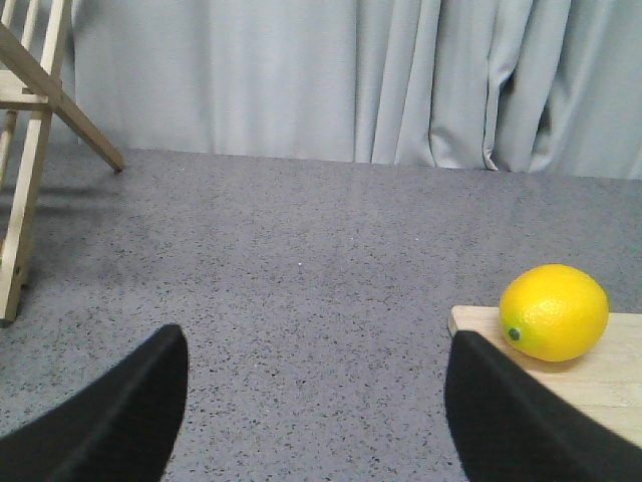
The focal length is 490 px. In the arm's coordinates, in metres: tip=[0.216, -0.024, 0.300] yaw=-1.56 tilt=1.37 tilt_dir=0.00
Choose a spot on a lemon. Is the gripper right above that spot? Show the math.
Lemon: pixel (554, 308)
Where the gripper would land: below the picture
Error right in the picture ≈ 0.169 m
Error up in the picture ≈ 0.171 m
Picture right, in the arm's axes = (cos(yaw), sin(yaw)) = (cos(-1.56), sin(-1.56)) = (0.011, -1.000)
Picture up, in the arm's axes = (-sin(yaw), cos(yaw)) = (1.000, 0.011)
Move = error right × picture right + error up × picture up = 0.169 × (0.011, -1.000) + 0.171 × (1.000, 0.011) = (0.173, -0.167) m
New position = tip + move = (0.216, -0.024) + (0.173, -0.167) = (0.389, -0.191) m
Distance to move = √(0.173² + (-0.167)²) = 0.240 m
Lined up (within 0.02 m)? 0.240 ≥ 0.02, so no
